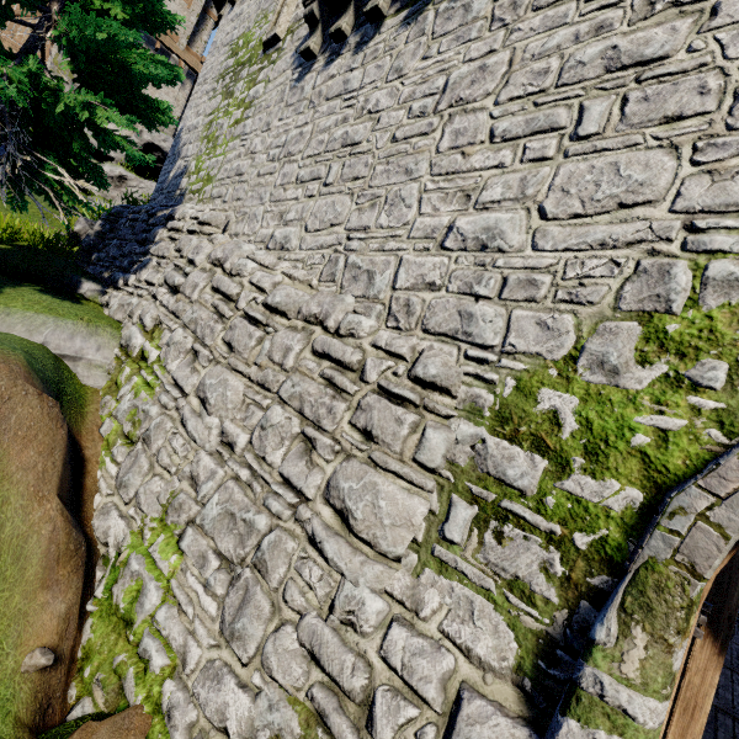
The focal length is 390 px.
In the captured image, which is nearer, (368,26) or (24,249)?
(368,26)

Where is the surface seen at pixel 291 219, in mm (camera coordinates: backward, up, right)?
(-6152, 2359, -1236)

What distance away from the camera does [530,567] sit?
2742 mm

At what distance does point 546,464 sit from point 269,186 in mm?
6494

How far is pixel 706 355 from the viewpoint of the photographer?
2.43m

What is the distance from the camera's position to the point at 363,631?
10.0ft

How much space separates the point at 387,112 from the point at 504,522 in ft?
17.0

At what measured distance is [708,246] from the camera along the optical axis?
8.40 ft

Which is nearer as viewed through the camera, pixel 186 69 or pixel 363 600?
pixel 363 600

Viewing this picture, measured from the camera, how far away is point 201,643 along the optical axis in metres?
3.71

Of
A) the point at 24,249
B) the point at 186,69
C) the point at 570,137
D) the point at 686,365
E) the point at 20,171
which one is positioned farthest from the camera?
the point at 186,69

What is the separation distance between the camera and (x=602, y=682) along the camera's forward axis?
7.08 feet

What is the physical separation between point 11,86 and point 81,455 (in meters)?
5.38

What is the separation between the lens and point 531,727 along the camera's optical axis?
8.00 ft

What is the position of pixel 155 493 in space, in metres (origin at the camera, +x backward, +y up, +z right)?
(-4.91, -1.54, -2.68)

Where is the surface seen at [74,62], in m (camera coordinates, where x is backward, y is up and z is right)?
(-6.61, 5.26, -5.05)

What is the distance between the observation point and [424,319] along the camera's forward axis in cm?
391

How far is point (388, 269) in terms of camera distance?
443 cm

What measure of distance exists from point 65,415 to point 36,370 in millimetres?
821

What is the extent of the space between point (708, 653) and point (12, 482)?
638 cm

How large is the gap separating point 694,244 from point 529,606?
2644 mm

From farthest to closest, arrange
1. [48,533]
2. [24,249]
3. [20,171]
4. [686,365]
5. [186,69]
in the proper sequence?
[186,69] → [24,249] → [20,171] → [48,533] → [686,365]

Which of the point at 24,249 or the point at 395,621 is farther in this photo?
the point at 24,249
